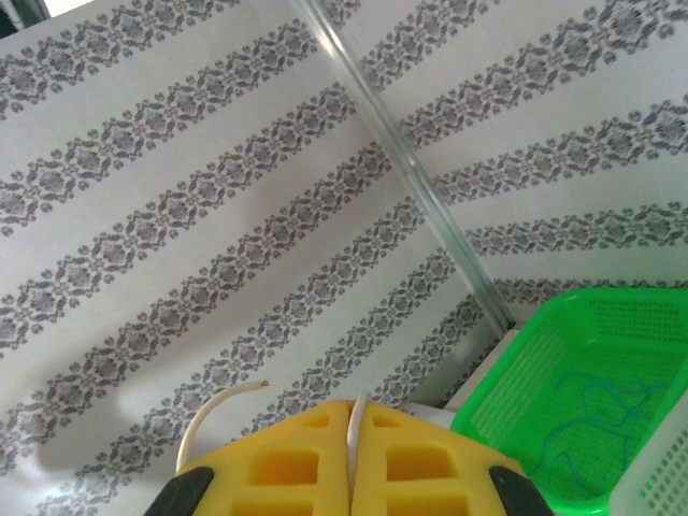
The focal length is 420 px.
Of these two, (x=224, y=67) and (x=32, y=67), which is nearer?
(x=32, y=67)

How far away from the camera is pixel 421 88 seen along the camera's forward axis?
0.74m

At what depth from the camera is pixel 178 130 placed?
69.9 cm

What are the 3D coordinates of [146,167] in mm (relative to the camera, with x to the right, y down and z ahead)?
(-318, -154, 678)

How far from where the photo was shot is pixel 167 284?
691 millimetres

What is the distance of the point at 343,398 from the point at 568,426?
1.284 ft

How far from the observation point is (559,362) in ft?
2.42

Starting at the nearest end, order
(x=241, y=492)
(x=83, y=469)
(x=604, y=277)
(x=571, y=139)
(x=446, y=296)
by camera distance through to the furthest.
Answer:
1. (x=241, y=492)
2. (x=571, y=139)
3. (x=83, y=469)
4. (x=604, y=277)
5. (x=446, y=296)

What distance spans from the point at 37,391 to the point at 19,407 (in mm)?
29

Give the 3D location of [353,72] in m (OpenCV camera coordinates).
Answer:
(0.017, -0.369, 0.819)

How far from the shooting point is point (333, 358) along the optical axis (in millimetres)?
818

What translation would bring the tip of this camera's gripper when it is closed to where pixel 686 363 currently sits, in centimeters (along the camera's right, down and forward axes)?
(41.6, 8.8, 41.6)

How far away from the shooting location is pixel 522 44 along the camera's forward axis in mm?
562

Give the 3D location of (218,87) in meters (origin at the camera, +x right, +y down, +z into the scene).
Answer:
(-0.217, -0.302, 0.727)

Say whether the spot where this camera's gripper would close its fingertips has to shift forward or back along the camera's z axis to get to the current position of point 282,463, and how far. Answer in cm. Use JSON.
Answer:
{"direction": "back", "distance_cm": 2.2}

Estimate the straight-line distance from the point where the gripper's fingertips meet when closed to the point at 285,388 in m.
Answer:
0.72

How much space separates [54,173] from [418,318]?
0.70 meters

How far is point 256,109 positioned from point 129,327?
0.43m

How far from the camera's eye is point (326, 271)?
81.3cm

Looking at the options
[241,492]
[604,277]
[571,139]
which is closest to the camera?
[241,492]

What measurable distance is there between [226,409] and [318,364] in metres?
0.18

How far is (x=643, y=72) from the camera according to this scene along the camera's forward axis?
1.580 ft

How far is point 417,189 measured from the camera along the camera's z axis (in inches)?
34.80

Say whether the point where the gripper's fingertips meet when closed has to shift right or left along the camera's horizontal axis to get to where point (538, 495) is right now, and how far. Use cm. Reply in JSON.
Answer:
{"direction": "right", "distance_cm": 2.6}

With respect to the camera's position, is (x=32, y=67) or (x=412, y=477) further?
(x=32, y=67)

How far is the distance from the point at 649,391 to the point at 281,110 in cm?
74.7

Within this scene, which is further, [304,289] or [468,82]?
[304,289]
